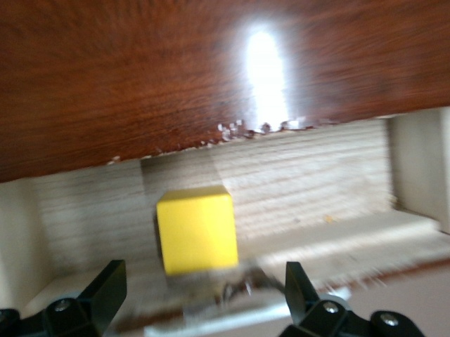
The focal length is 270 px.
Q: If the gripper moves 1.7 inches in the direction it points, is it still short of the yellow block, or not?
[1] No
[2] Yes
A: [1] No
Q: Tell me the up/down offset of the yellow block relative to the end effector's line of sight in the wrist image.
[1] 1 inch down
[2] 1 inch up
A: [2] 1 inch up
